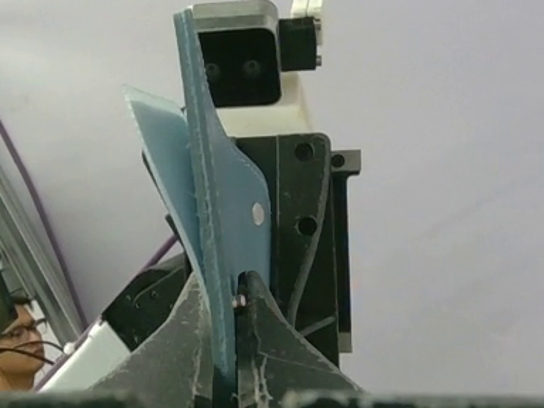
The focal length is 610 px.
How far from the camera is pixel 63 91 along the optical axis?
75.0 centimetres

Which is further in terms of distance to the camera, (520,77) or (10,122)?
(10,122)

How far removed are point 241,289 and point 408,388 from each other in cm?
61.0

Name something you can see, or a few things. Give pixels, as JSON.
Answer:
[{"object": "card holder", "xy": [211, 183]}]

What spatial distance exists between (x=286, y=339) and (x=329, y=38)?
1.993 feet

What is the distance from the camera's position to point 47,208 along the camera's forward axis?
773 mm

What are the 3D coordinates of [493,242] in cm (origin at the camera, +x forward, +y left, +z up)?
(65.2, -23.0, -4.1)

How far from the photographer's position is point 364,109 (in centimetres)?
66.8

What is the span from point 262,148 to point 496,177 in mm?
453

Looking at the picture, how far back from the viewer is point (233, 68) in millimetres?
267

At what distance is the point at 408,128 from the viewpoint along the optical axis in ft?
2.162

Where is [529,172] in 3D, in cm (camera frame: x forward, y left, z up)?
(63.7, -26.0, 3.2)

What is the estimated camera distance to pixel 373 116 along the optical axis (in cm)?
66.7

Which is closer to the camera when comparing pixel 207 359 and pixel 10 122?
pixel 207 359

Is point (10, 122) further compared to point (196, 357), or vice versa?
point (10, 122)

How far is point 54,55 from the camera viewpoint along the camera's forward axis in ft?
2.453

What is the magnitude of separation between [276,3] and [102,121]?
0.252 meters

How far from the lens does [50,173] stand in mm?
767
